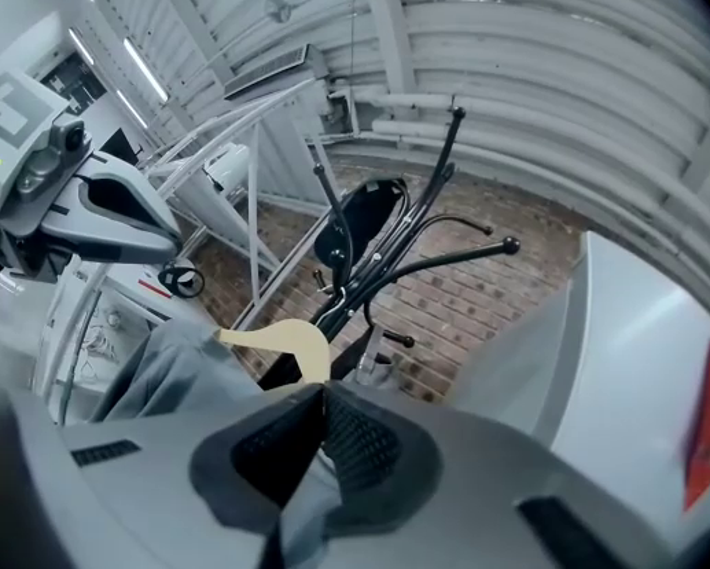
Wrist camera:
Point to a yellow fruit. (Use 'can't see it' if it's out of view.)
can't see it
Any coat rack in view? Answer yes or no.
yes
